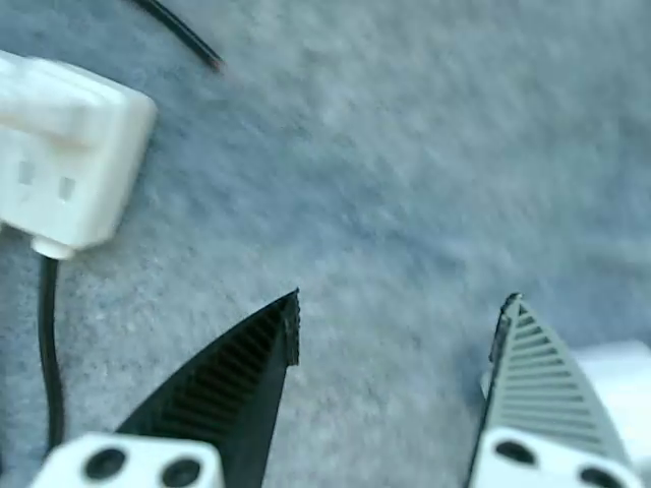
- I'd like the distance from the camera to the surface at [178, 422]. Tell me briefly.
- The surface at [178, 422] sits about 8.6 cm away.
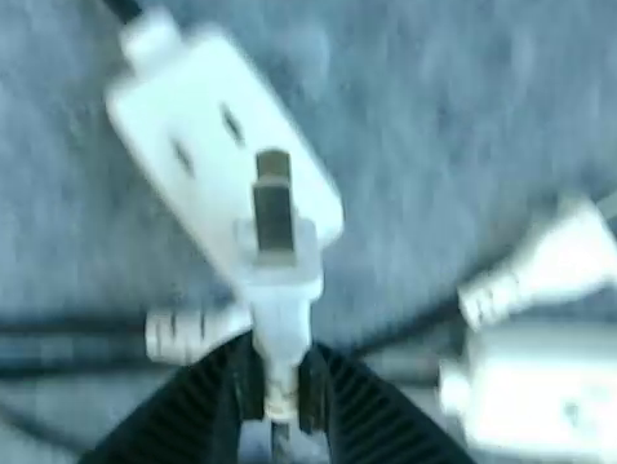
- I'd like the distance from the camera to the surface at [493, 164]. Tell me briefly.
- The surface at [493, 164] sits about 14.2 cm away.
